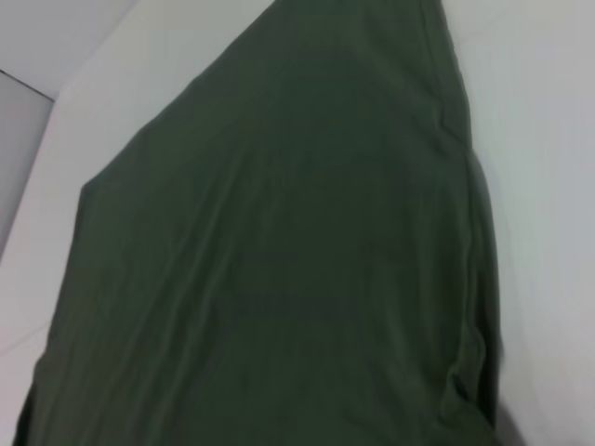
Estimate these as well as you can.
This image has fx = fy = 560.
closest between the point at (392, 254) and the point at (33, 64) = The point at (392, 254).
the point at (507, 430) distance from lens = 0.22 meters.
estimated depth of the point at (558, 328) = 0.22 meters.
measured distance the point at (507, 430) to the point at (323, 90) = 0.27 meters.
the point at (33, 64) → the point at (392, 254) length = 0.99 meters.
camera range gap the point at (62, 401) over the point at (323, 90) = 0.10 meters.
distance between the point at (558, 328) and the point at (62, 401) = 0.45 meters.
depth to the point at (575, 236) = 0.23 meters.
